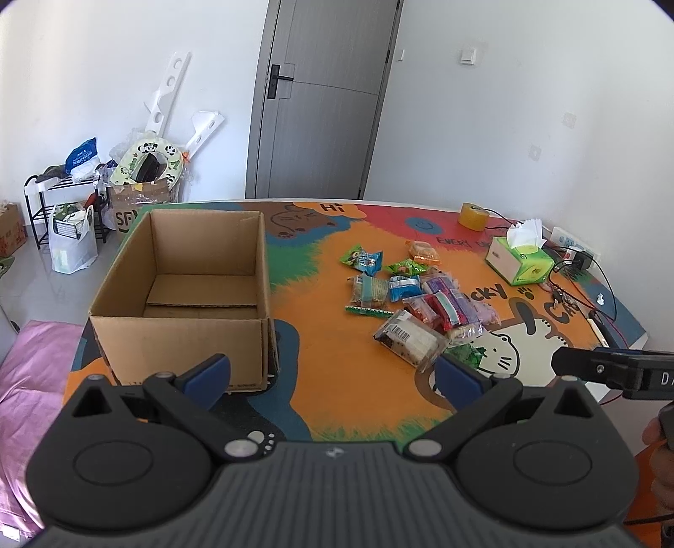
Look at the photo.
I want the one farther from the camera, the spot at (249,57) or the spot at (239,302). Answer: The spot at (249,57) lies farther out.
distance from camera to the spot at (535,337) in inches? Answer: 16.8 inches or so.
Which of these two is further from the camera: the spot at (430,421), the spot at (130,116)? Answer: The farther one is the spot at (130,116).
